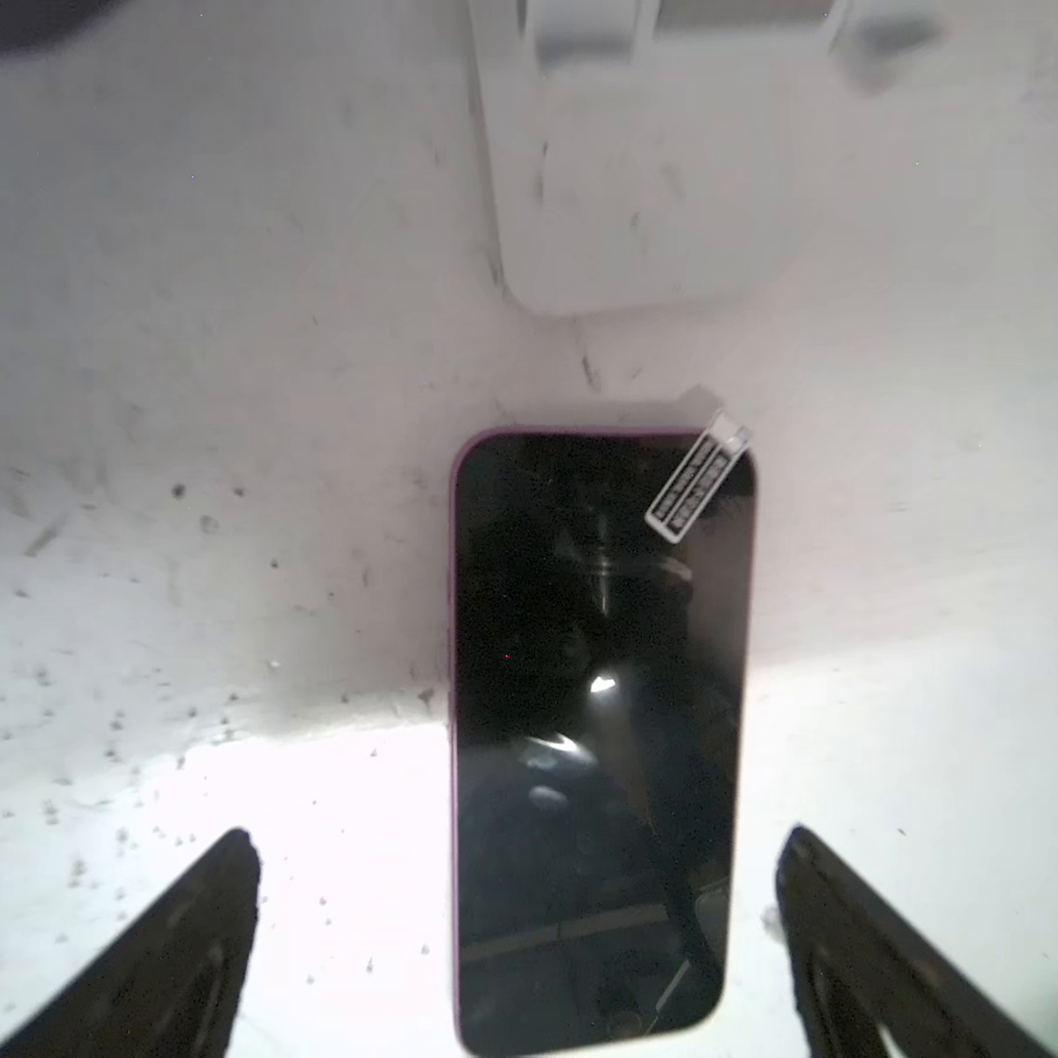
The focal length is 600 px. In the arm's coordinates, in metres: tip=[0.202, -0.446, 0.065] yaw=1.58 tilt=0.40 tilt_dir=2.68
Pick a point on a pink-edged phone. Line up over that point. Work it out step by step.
Pink-edged phone: at (594, 733)
Going straight down, the gripper lands at: (472, 734)
Gap right in the image ≈ 0.029 m
Gap up in the image ≈ -0.001 m
Image right, in the arm's axes = (cos(yaw), sin(yaw)) = (cos(1.58), sin(1.58)) = (-0.009, 1.000)
Image up, in the arm's axes = (-sin(yaw), cos(yaw)) = (-1.000, -0.009)
Move = gap right × image right + gap up × image up = 0.029 × (-0.009, 1.000) + (-0.001) × (-1.000, -0.009) = (0.001, 0.029) m
Target = tip + move = (0.202, -0.446) + (0.001, 0.029) = (0.203, -0.417) m
Distance to move = √(0.001² + 0.029²) = 0.029 m
Lined up before the move (within 0.02 m)? 0.029 ≥ 0.02, so no
